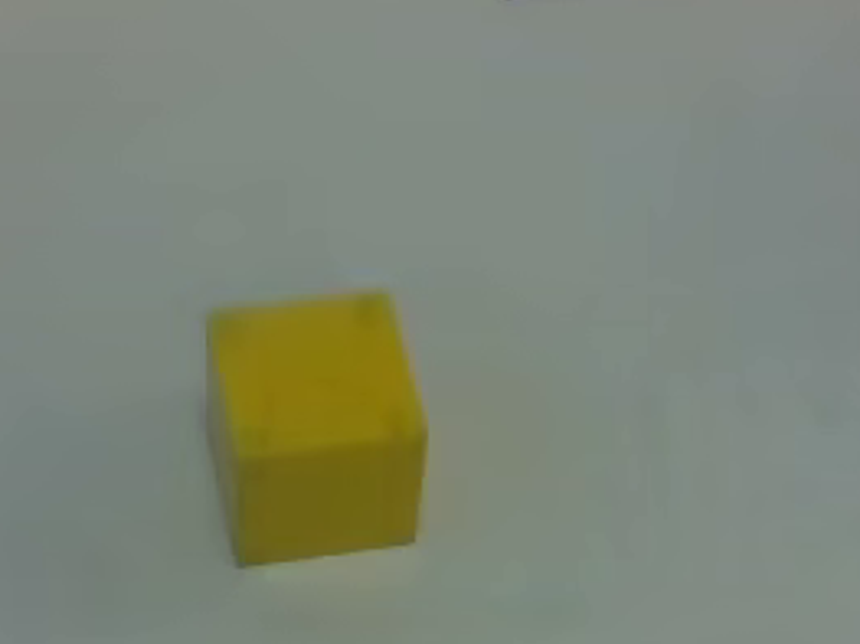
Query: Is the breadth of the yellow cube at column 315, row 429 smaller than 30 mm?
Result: no
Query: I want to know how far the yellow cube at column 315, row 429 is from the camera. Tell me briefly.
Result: Measured from the camera, the yellow cube at column 315, row 429 is 39.5 cm away.
